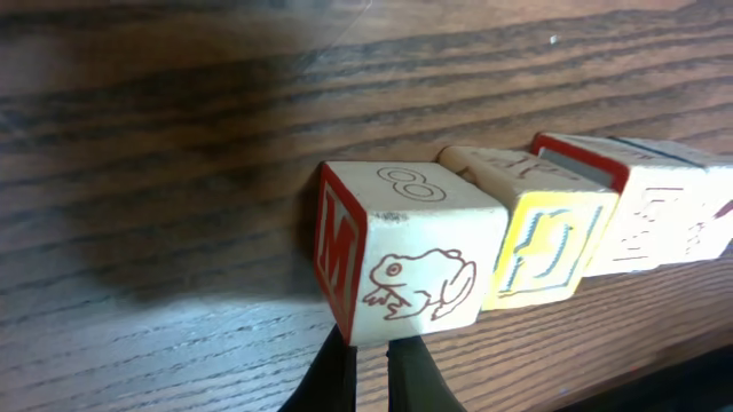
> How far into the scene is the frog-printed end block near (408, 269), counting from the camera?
The camera sees the frog-printed end block near (408, 269) at a depth of 6.9 cm.
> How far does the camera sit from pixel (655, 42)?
From where the picture was taken, pixel (655, 42) is about 10.6 cm away.
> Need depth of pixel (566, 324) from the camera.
Seen from the camera, pixel (566, 324) lies at a depth of 15.8 cm.
